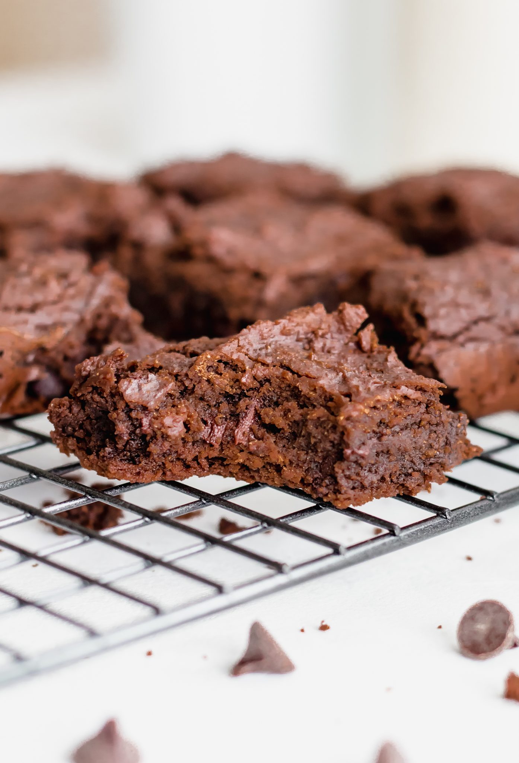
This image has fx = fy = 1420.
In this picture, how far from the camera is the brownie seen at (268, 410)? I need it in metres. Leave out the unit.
0.237
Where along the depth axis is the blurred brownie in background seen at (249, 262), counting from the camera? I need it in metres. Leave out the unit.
0.300
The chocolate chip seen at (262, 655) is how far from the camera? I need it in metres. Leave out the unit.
0.215
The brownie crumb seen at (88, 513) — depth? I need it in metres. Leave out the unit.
0.258
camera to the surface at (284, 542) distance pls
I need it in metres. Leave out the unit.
0.254
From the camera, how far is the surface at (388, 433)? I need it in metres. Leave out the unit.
0.232
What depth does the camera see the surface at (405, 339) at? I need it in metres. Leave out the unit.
0.274
